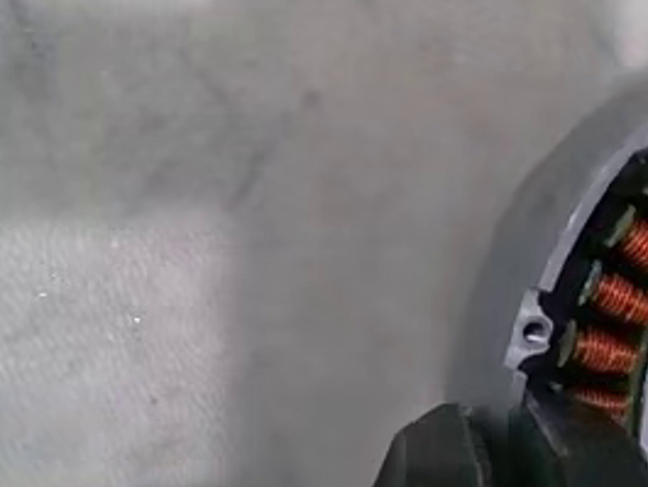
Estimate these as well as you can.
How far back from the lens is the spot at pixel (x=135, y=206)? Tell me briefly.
From where the picture was taken, the spot at pixel (x=135, y=206) is about 10.6 centimetres away.

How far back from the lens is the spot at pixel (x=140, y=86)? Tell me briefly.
From where the picture was taken, the spot at pixel (x=140, y=86) is about 10.9 centimetres away.

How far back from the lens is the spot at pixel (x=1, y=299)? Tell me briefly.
From where the picture was taken, the spot at pixel (x=1, y=299) is about 9.9 centimetres away.

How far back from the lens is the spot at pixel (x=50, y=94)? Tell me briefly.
From where the picture was taken, the spot at pixel (x=50, y=94) is about 10.5 centimetres away.

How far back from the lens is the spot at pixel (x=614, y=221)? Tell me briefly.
From where the picture was taken, the spot at pixel (x=614, y=221) is about 10.0 centimetres away.

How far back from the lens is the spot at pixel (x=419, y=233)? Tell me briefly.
From where the picture was taken, the spot at pixel (x=419, y=233) is about 11.8 centimetres away.

